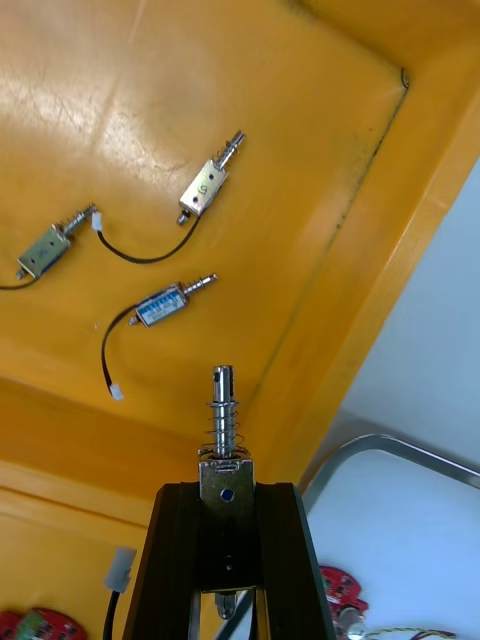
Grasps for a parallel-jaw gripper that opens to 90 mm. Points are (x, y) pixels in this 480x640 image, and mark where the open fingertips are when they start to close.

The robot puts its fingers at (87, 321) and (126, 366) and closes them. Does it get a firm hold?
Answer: No

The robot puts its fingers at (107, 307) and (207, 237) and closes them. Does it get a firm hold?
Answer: No

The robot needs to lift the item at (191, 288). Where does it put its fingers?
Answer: [[155, 271], [187, 321]]

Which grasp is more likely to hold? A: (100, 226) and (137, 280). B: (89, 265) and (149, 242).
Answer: B

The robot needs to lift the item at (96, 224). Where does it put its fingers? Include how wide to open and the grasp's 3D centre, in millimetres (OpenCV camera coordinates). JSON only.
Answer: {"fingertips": [[88, 250], [132, 227]], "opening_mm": 29, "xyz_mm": [-70, -42, 230]}

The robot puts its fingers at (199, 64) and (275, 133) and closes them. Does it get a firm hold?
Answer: No

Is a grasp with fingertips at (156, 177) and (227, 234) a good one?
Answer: Yes

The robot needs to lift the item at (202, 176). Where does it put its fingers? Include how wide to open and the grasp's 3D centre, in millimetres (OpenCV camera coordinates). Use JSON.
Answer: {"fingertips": [[168, 182], [223, 218]], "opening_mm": 38, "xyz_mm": [-20, -64, 230]}

